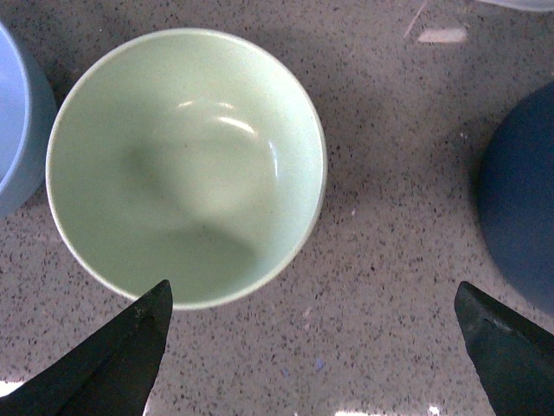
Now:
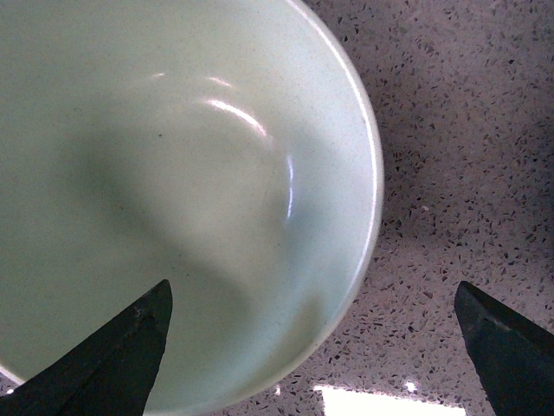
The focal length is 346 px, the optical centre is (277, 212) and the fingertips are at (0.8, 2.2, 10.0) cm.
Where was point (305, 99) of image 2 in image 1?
[279, 109]
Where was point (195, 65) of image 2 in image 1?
[208, 96]
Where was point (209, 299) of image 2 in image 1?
[226, 252]
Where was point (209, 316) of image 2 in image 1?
[227, 261]
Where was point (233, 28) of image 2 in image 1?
[231, 71]
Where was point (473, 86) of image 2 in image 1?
[397, 96]
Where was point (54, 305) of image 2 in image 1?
[125, 256]
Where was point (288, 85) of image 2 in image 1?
[269, 104]
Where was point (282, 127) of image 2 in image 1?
[268, 133]
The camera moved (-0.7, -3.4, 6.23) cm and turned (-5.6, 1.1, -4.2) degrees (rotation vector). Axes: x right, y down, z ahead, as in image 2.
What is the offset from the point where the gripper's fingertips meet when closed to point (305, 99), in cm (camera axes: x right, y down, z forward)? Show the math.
In image 1: (279, 109)
Lens distortion: small
With the camera's turn undone = (279, 109) rotated by (5.6, -1.1, 4.2) degrees = (281, 71)
Parallax in y = 71 − 99 = -28 px
Pixels from centre = 71 − 212 = -141 px
Depth = (focal length × move down − pixels from centre × move ahead) ÷ parallax = (346 × (-3.4) − (-141) × 6.23) ÷ (-28) = (-1176.4 − (-878.43)) ÷ (-28) = -297.97 ÷ (-28) = 10.6 cm
Right of the camera = (x − centre x) × depth ÷ focal length = (305 − 277) × 10.6 ÷ 346 = 0.9 cm
Down from the camera = (y − centre y) × depth ÷ focal length = (99 − 212) × 10.6 ÷ 346 = -3.5 cm
From the fingertips = (right, down, depth) − fingertips = (0.9, -3.5, 10.6) − (0.8, 2.2, 10.0) = (0.1, -5.7, 0.6) cm
Would the fingertips close on that exact spot? no
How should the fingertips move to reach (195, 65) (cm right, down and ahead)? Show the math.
In image 1: (208, 96)
Lens distortion: small
With the camera's turn undone = (208, 96) rotated by (5.6, -1.1, 4.2) degrees = (209, 51)
Parallax in x = 209 − 195 = 14 px
Pixels from centre = 209 − 277 = -68 px
Depth = (focal length × move right − pixels from centre × move ahead) ÷ parallax = (346 × (-0.7) − (-68) × 6.23) ÷ 14 = (-242.2 − (-423.64)) ÷ 14 = 181.44 ÷ 14 = 13.0 cm
Right of the camera = (x − centre x) × depth ÷ focal length = (195 − 277) × 13.0 ÷ 346 = -3.1 cm
Down from the camera = (y − centre y) × depth ÷ focal length = (65 − 212) × 13.0 ÷ 346 = -5.5 cm
From the fingertips = (right, down, depth) − fingertips = (-3.1, -5.5, 13.0) − (0.8, 2.2, 10.0) = (-3.9, -7.7, 3.0) cm
Would the fingertips close on that exact spot? no
